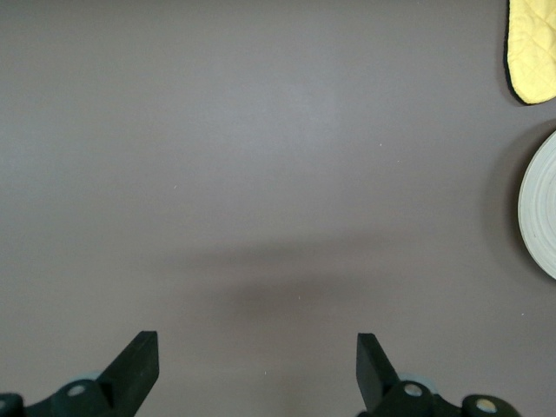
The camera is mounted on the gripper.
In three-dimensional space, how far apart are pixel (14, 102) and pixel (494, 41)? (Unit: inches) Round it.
approx. 30 in

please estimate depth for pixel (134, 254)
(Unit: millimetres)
approx. 563 mm

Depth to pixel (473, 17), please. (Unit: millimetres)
approx. 517 mm

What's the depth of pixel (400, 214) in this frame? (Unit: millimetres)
approx. 554 mm

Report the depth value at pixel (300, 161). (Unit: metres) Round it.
approx. 0.54 m

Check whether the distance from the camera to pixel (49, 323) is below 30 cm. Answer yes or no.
no

